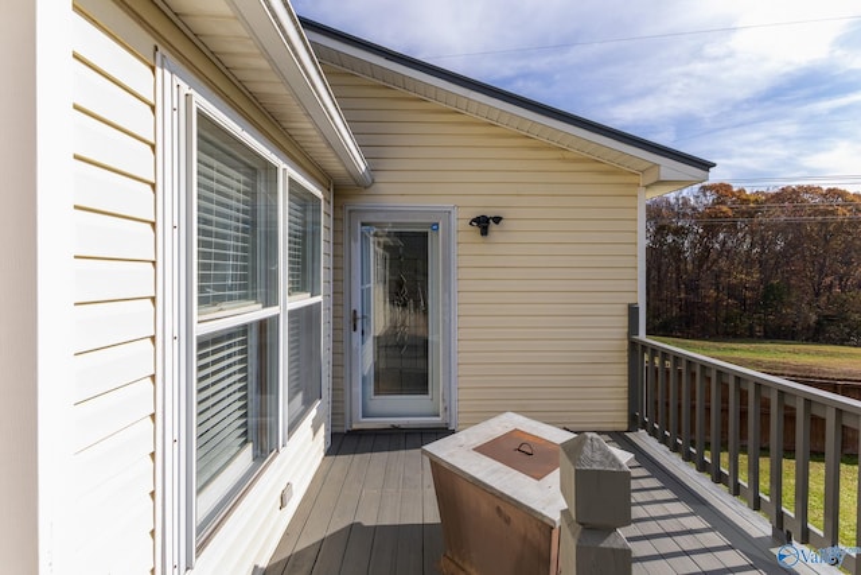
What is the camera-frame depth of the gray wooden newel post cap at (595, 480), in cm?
88.5
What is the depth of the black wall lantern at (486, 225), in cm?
405.1
